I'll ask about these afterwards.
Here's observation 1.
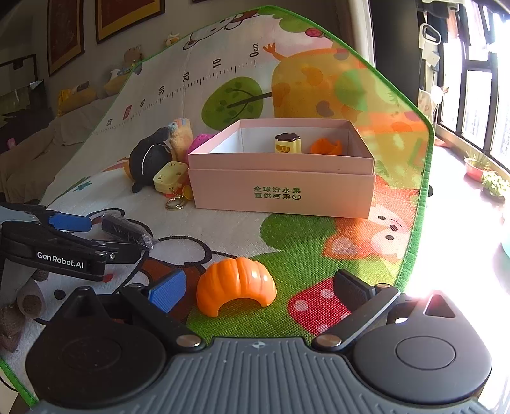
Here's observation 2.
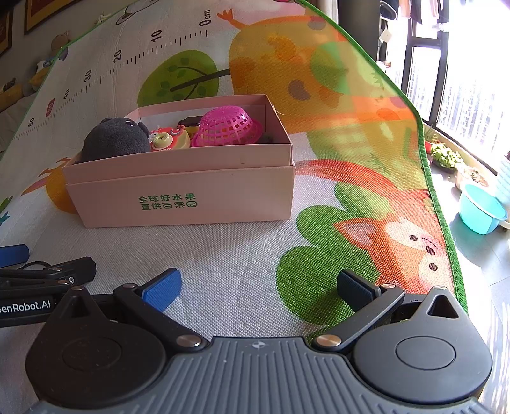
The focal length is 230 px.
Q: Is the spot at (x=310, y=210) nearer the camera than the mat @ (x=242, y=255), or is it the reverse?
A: the mat @ (x=242, y=255)
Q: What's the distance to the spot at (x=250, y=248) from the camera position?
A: approx. 0.173 metres
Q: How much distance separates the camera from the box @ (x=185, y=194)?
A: approx. 0.174 metres
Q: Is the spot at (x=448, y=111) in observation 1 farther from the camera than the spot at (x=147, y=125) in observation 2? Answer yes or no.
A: yes
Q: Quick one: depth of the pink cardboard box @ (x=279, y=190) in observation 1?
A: approx. 0.239 metres
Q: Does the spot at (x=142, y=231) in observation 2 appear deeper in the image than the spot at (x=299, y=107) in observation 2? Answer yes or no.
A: no
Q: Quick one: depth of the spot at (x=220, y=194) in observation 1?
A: approx. 0.258 metres
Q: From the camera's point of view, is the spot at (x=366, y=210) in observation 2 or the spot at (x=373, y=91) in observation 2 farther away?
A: the spot at (x=373, y=91) in observation 2
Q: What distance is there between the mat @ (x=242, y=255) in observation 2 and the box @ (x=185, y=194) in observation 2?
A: approx. 0.063 metres
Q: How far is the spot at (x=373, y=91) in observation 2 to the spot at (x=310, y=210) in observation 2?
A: approx. 0.288 metres
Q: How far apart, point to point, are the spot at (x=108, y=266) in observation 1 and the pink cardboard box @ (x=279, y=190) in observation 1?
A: approx. 0.191 metres
